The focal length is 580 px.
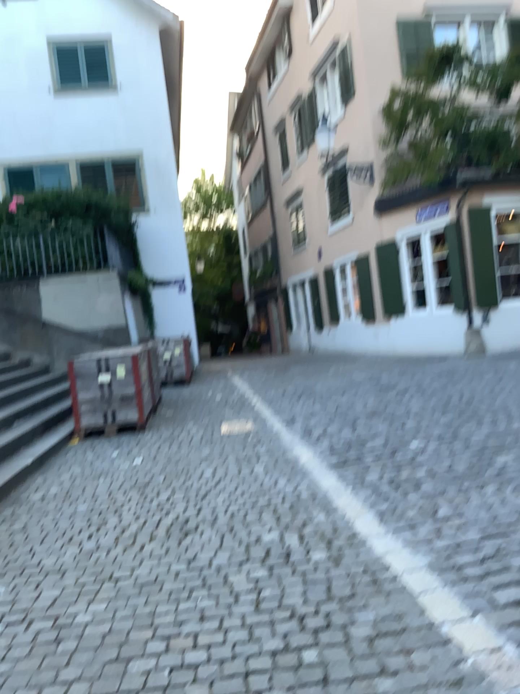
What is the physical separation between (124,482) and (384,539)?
7.76 ft

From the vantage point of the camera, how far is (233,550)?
3207mm

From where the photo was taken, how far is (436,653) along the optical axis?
211 centimetres

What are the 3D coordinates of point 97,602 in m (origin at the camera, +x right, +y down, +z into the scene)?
(-0.76, 1.23, 2.75)

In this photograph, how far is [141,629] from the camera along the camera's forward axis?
2471 millimetres

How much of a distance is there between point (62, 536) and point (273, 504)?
1.36m

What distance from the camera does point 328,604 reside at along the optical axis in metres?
2.53

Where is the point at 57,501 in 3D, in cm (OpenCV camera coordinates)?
(-152, 122, 441)

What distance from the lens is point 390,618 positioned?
2.37m

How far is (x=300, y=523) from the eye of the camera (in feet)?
11.5

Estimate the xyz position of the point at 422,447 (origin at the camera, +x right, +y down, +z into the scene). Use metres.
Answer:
(1.31, 0.86, 4.68)

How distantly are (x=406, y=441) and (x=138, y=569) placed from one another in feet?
8.68

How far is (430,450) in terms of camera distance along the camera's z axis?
15.0 ft

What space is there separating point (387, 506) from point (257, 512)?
83 centimetres

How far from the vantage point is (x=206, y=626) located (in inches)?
96.3

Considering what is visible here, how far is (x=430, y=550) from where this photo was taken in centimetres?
291
